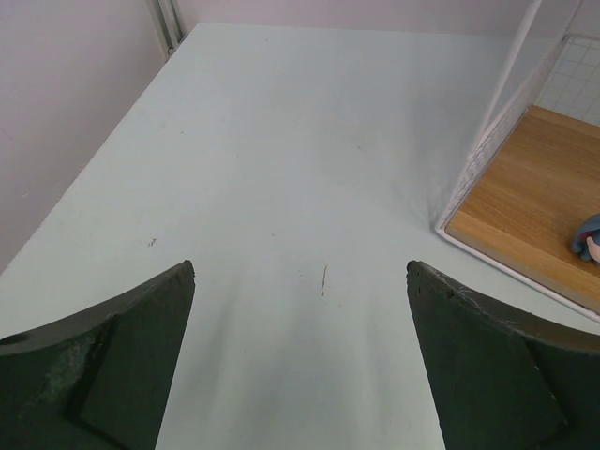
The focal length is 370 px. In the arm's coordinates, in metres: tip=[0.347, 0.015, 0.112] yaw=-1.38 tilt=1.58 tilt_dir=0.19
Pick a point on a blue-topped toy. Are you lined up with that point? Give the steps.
Blue-topped toy: pixel (586, 243)
Going straight down, the gripper lands at: (308, 361)
Offset right in the image ≈ 0.184 m
Offset up in the image ≈ 0.062 m
Image right, in the arm's axes = (cos(yaw), sin(yaw)) = (cos(-1.38), sin(-1.38)) = (0.190, -0.982)
Image up, in the arm's axes = (-sin(yaw), cos(yaw)) = (0.982, 0.190)
Move = offset right × image right + offset up × image up = 0.184 × (0.190, -0.982) + 0.062 × (0.982, 0.190) = (0.096, -0.169) m
New position = tip + move = (0.347, 0.015) + (0.096, -0.169) = (0.443, -0.154) m
Distance to move = √(0.096² + (-0.169)²) = 0.194 m
Lined up (within 0.02 m)? 0.194 ≥ 0.02, so no
